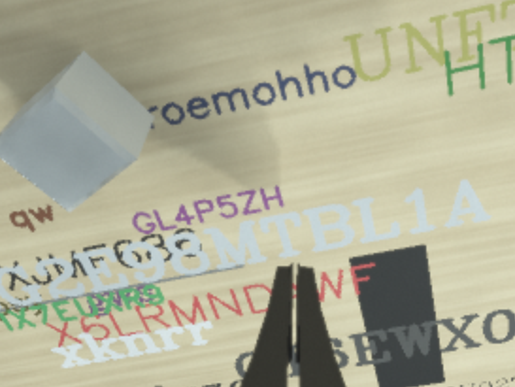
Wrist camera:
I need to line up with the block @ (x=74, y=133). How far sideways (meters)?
For the block @ (x=74, y=133): 0.046m to the left.
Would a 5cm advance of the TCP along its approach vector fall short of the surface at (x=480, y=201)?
No
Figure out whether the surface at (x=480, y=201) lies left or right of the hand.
Looks like right.
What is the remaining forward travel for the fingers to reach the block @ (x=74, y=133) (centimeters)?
It's 0.5cm.
